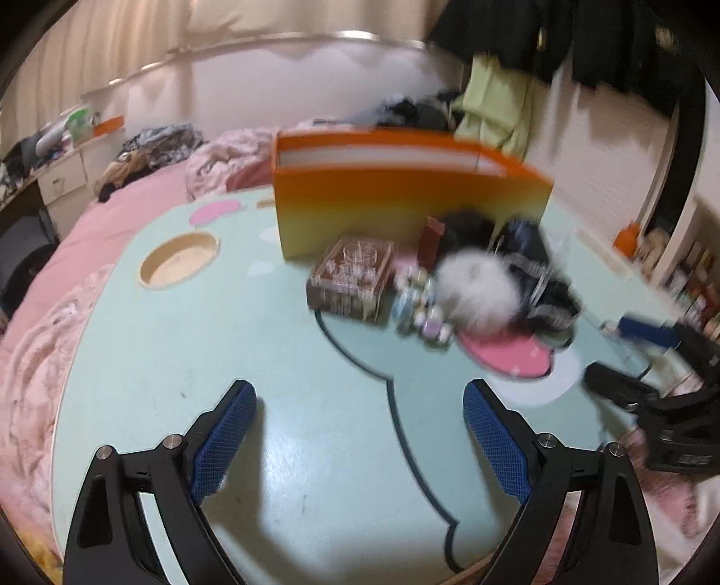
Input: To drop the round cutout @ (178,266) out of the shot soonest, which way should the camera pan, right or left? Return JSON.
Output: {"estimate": "right"}
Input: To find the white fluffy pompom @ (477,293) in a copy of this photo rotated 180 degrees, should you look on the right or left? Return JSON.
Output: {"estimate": "left"}
